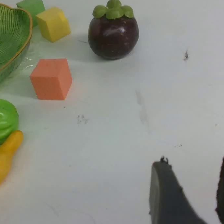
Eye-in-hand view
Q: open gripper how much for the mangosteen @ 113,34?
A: 2.6 inches
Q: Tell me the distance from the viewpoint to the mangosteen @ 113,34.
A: 13.9 inches
